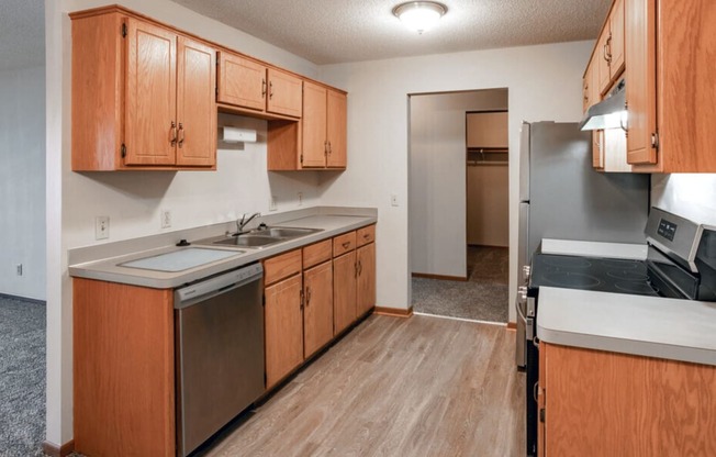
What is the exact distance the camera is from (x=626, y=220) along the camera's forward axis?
291 centimetres

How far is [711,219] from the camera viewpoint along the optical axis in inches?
72.4

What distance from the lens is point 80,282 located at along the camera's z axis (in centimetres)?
221

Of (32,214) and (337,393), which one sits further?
(32,214)

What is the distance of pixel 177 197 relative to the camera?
9.50 feet

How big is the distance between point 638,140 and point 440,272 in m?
4.48

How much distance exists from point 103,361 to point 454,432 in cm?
176

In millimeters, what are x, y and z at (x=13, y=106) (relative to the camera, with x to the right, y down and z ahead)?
(-3514, -1250, 4828)

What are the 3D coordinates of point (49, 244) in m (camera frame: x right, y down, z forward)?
(-1.43, 0.07, 2.20)

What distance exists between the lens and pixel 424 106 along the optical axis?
579 centimetres

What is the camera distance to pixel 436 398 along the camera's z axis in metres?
2.85

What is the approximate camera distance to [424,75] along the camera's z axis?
4.20 meters

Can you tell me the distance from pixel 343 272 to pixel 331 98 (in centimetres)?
154

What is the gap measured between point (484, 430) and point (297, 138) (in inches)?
95.4

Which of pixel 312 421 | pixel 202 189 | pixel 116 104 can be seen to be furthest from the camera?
pixel 202 189

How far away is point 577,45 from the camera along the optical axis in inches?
146

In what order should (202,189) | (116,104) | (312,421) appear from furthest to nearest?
(202,189) → (312,421) → (116,104)

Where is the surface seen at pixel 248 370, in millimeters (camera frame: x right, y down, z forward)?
(-585, 762, 2533)

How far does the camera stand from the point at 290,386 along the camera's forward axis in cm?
301

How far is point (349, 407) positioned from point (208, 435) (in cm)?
82

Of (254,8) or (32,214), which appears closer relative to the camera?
(254,8)

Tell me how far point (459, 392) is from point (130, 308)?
1.95 m

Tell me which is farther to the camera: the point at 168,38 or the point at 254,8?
the point at 254,8
